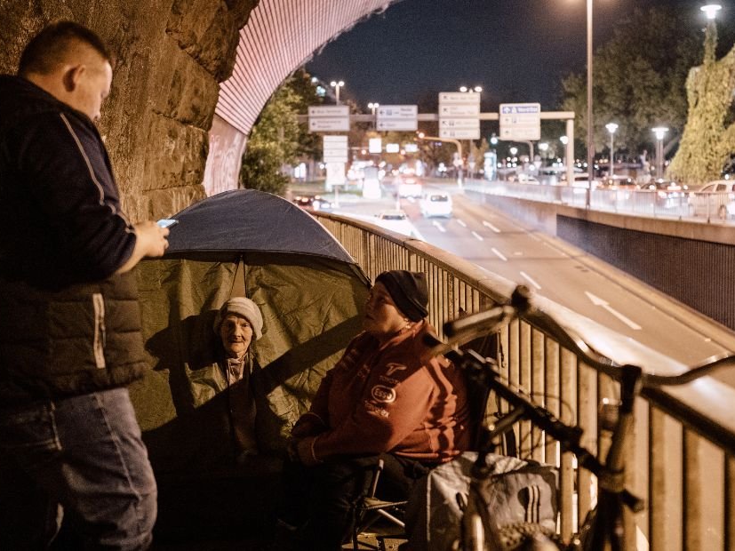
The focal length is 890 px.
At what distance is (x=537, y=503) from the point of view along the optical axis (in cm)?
274

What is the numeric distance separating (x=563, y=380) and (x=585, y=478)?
47 cm

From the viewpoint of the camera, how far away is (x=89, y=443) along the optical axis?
98.9 inches

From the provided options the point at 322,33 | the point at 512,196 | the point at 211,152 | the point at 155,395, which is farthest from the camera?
the point at 512,196

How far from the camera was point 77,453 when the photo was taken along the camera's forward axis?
8.22ft

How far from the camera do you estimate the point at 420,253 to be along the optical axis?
21.8ft

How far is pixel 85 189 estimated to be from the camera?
94.5 inches

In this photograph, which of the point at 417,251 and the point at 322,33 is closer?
the point at 417,251

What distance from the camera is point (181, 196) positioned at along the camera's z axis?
10946mm

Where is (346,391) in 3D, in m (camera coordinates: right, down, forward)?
(-0.10, 0.52, 4.00)

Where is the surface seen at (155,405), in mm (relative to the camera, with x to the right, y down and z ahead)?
(-1287, 792, 5422)

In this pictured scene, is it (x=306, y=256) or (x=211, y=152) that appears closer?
(x=306, y=256)

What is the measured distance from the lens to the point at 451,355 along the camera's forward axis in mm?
3368

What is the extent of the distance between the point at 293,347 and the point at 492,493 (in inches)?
121

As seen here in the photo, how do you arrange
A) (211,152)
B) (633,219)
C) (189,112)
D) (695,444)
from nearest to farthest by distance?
(695,444)
(189,112)
(211,152)
(633,219)

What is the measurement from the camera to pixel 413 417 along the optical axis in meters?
3.68

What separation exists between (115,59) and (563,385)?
4.91 metres

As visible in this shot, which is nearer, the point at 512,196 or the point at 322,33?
the point at 322,33

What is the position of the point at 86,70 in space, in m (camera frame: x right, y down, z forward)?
(-0.83, -0.60, 2.62)

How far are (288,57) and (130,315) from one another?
1938cm

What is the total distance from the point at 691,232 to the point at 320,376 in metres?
19.9

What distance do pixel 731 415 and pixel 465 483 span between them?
3.36 ft

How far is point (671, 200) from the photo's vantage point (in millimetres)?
26968
